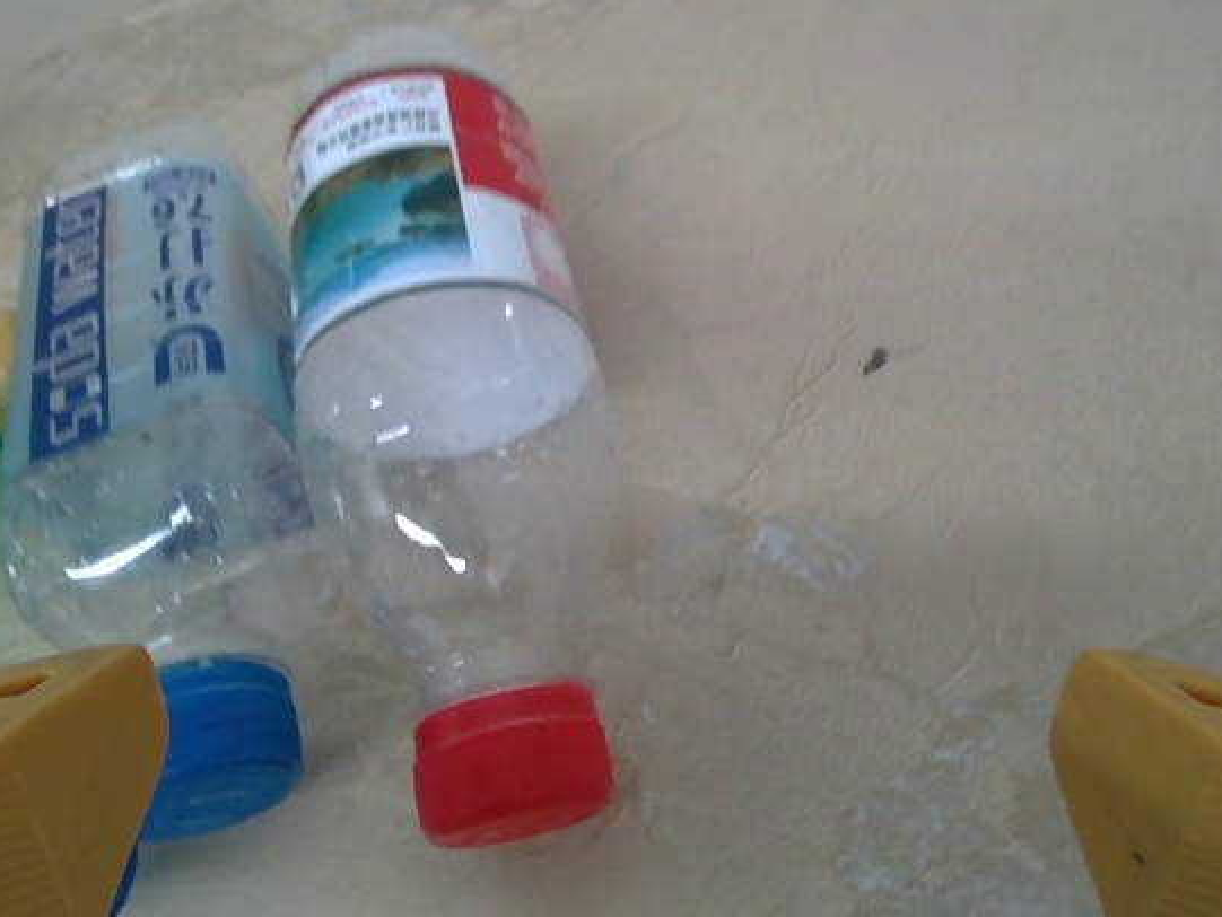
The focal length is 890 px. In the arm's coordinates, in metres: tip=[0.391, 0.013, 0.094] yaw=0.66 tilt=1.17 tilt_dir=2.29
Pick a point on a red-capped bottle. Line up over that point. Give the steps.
Red-capped bottle: pixel (448, 398)
Where the gripper would land: (671, 856)
Error right in the picture ≈ -0.033 m
Error up in the picture ≈ 0.066 m
Picture right, in the arm's axes = (cos(yaw), sin(yaw)) = (cos(0.66), sin(0.66)) = (0.790, 0.613)
Picture up, in the arm's axes = (-sin(yaw), cos(yaw)) = (-0.613, 0.790)
Move = error right × picture right + error up × picture up = -0.033 × (0.790, 0.613) + 0.066 × (-0.613, 0.790) = (-0.067, 0.032) m
Goal = tip + move = (0.391, 0.013) + (-0.067, 0.032) = (0.324, 0.045) m
Length of the move = √((-0.067)² + 0.032²) = 0.074 m
Already lined up (within 0.02 m)? 0.074 ≥ 0.02, so no
